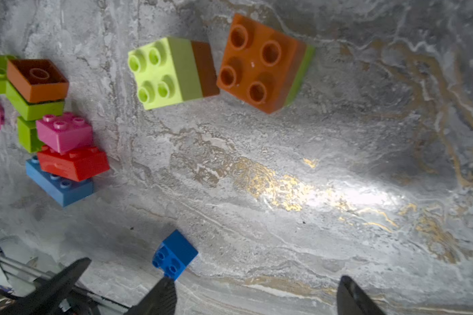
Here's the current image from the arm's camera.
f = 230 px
> If you subtract the horizontal image position of the blue lego brick near <65, 190> from that of the square lime green brick near <162, 65>, measured from the left edge, is the result positive?
yes
> If the image is cropped to the columns between its left edge and the square lime green brick near <162, 65>'s center, is the blue lego brick near <65, 190>'s center inside the crop?
yes
> First claim: the blue lego brick near <65, 190> is nearer the camera than the square lime green brick near <162, 65>. Second claim: the square lime green brick near <162, 65> is nearer the camera than the blue lego brick near <65, 190>. Which is false, the second claim or the first claim?
the first claim
